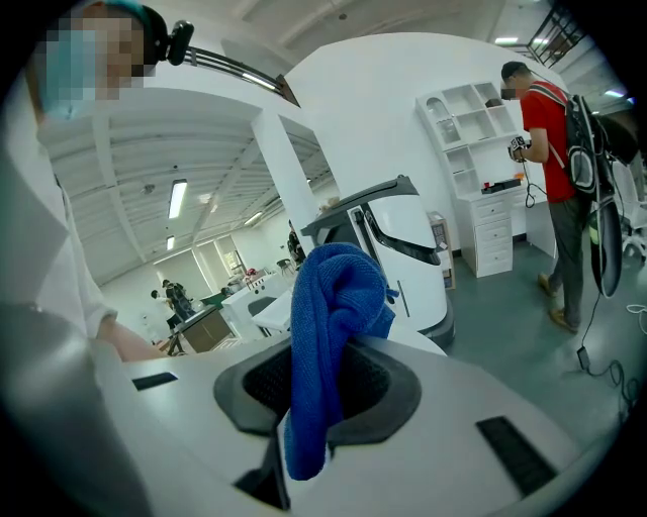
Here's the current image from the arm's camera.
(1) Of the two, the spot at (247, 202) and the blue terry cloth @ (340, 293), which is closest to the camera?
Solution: The blue terry cloth @ (340, 293)
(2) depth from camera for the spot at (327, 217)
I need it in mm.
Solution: 799 mm
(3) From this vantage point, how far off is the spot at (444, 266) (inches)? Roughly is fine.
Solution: 45 in
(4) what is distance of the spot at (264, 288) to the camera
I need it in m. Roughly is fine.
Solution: 3.52 m
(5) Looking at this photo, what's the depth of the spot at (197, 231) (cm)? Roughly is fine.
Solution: 387 cm
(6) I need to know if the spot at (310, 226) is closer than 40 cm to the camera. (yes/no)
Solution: No
